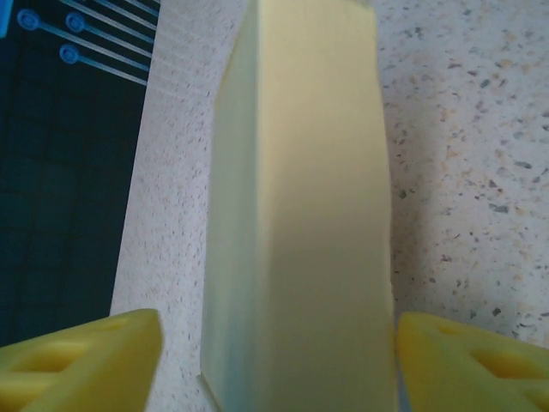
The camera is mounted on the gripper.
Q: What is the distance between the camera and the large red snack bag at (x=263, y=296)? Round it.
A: This photo doesn't show any large red snack bag.
Q: distance from camera to the box at (x=300, y=197)? Round it.
A: From the lens, the box at (x=300, y=197) is about 9 cm away.
